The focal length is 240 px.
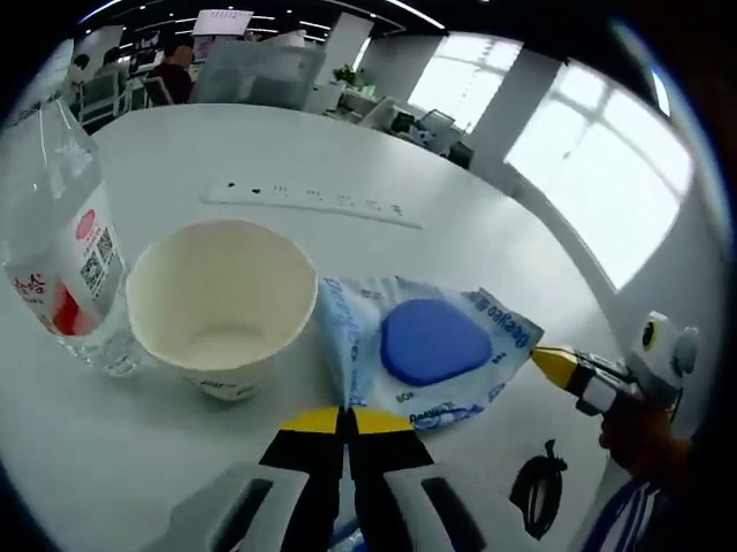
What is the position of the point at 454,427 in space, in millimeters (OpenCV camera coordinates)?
(70, 101, 151)

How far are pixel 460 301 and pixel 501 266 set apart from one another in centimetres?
17.2

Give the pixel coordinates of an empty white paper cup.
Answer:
[222,301]

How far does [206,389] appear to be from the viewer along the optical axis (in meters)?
0.096

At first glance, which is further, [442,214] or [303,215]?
[442,214]

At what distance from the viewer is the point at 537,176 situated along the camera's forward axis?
5.469 ft

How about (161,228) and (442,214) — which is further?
(442,214)

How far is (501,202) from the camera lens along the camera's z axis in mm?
524

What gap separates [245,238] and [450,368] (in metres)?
0.152

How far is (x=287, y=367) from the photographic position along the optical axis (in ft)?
0.484

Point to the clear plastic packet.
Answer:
(428, 351)

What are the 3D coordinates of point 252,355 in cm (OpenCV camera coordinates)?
(-6.8, 4.2, 14.2)

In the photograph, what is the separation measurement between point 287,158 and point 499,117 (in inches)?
108.41

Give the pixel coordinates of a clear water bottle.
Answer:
[60,247]

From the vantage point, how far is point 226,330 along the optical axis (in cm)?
14.4

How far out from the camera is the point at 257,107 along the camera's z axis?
0.458 metres

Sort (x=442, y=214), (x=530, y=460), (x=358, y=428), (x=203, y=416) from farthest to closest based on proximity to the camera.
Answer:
(x=442, y=214)
(x=530, y=460)
(x=203, y=416)
(x=358, y=428)

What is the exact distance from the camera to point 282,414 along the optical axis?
129mm

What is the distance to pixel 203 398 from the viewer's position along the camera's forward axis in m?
0.116

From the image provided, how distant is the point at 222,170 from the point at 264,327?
9.27 inches

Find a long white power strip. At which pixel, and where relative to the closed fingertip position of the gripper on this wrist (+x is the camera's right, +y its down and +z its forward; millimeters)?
[311,199], offset (-52, -154, 136)

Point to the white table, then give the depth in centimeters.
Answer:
(484, 219), 39.8 centimeters
